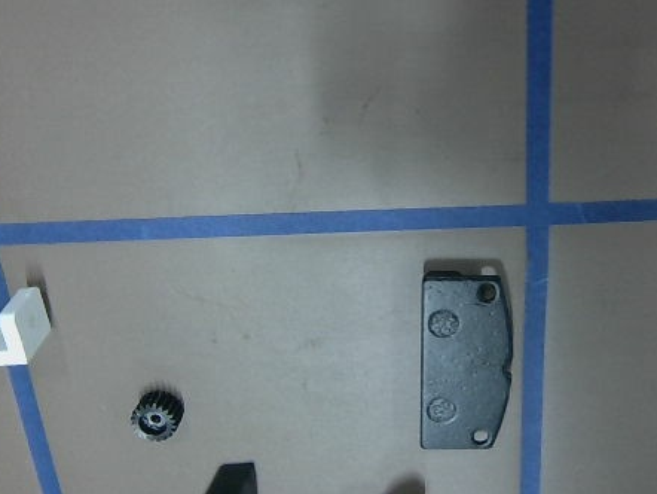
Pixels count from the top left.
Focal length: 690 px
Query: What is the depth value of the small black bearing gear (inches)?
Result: 12.9 inches.
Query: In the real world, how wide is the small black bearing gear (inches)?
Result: 0.8 inches.
